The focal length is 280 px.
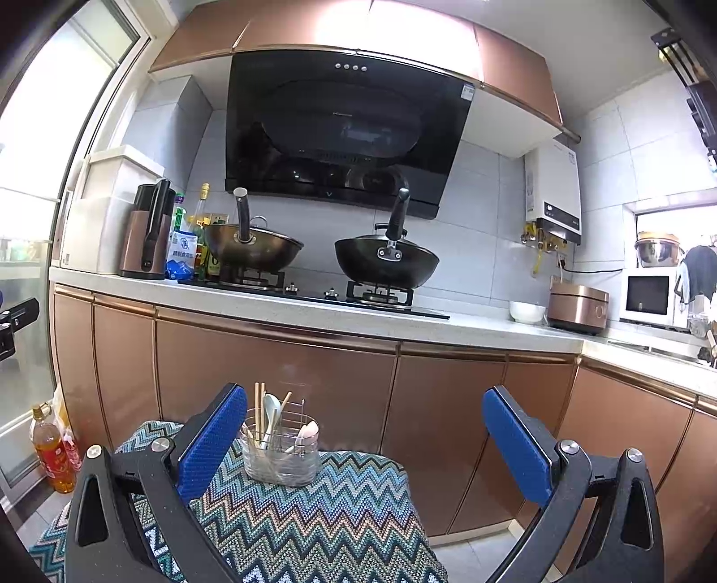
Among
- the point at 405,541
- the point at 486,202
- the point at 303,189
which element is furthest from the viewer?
the point at 486,202

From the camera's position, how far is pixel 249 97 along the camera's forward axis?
2.283 ft

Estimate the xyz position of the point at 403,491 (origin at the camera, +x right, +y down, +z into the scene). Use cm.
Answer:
(7.5, 36.1, 44.5)

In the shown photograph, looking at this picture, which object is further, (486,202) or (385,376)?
(486,202)

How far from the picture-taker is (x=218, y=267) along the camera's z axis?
0.96 meters

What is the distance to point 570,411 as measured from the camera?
0.63 metres

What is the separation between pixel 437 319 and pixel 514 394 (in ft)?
1.01

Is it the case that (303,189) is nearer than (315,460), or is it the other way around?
(315,460)

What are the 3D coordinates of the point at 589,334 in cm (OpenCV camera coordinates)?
(102.7, 13.4, 94.8)

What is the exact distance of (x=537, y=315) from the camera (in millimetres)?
1031

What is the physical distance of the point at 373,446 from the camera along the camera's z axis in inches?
23.16

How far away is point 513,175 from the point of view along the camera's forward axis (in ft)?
3.80

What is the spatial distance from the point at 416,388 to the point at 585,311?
0.91 metres

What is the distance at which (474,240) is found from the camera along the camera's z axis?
1.16 meters

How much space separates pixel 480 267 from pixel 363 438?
92.8 centimetres

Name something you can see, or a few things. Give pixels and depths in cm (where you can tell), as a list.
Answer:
- zigzag-patterned cloth (313,515): 35.9 cm
- clear utensil holder (280,453)
- white bowl (528,311): 103.8 cm
- rice cooker (578,307): 93.8 cm
- oil bottle (51,448)

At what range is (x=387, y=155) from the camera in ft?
2.53

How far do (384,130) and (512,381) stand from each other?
0.82 meters
